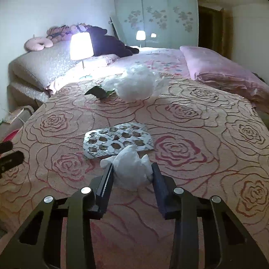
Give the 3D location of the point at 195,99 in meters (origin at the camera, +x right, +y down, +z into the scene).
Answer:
(0.137, -0.080, 0.258)

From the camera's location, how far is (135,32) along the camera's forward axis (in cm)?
260.7

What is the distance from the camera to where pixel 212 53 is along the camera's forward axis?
3.699 feet

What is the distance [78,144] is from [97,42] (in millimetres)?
1542

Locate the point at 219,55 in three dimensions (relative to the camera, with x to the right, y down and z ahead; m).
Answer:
(1.097, -1.028, 1.143)

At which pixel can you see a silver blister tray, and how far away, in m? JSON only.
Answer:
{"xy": [117, 139], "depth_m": 0.171}

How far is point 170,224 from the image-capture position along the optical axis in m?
0.100

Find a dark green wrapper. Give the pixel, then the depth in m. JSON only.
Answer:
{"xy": [97, 92], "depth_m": 0.251}

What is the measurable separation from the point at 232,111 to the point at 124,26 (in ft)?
12.113

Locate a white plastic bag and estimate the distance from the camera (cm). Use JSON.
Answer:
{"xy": [135, 83], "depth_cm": 21.0}

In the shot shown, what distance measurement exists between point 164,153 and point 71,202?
5.01 inches

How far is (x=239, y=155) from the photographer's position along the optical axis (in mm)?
147

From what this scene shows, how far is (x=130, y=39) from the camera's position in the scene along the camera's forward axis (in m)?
2.761

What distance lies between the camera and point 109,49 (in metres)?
1.257

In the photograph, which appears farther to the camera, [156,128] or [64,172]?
[156,128]

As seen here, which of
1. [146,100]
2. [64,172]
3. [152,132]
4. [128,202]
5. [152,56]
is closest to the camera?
[128,202]

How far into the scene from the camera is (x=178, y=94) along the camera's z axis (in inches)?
10.61

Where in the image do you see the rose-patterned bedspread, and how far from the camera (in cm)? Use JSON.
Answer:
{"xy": [196, 145], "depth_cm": 16.8}

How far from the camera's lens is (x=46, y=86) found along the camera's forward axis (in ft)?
2.628

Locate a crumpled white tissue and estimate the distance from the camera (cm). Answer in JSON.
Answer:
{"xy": [131, 168], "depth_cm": 10.6}

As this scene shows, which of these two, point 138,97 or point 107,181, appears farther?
point 138,97

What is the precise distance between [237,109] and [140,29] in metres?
3.565
